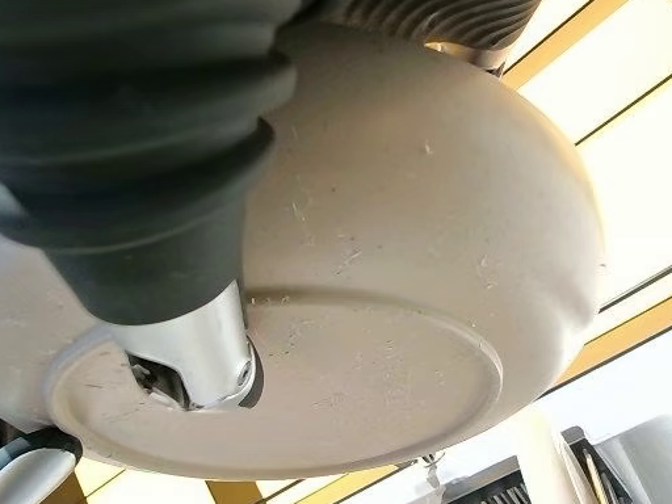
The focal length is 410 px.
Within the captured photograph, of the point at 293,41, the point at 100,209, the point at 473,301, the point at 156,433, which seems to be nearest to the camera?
the point at 100,209

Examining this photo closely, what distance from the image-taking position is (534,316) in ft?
0.432

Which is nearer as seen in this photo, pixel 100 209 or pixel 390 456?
pixel 100 209

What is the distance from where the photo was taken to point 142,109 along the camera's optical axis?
0.049 meters

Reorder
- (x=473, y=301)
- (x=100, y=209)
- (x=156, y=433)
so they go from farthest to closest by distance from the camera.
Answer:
(x=156, y=433), (x=473, y=301), (x=100, y=209)

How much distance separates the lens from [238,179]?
0.201ft

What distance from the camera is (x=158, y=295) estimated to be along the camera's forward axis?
7.1 centimetres

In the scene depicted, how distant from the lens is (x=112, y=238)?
58 mm

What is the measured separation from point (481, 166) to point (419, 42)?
0.031 meters

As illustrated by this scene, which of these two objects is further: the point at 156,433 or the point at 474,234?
the point at 156,433

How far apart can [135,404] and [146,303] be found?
0.307 feet

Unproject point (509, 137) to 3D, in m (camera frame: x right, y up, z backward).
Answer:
(0.040, 0.026, -0.098)

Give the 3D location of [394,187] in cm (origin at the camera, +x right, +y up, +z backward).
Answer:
(1.4, 1.5, -9.7)

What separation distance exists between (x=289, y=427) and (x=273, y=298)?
0.308 ft

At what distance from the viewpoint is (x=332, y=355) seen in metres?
0.130

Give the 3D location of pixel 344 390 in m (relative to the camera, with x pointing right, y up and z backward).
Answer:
(0.003, -0.051, -0.150)

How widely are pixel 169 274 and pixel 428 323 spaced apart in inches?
3.04

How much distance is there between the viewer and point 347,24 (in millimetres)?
81

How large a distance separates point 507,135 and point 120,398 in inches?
5.52

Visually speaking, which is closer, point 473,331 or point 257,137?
point 257,137

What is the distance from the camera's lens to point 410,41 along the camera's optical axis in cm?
8.4

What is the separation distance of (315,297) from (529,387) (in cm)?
10.2

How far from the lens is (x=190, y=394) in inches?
3.79
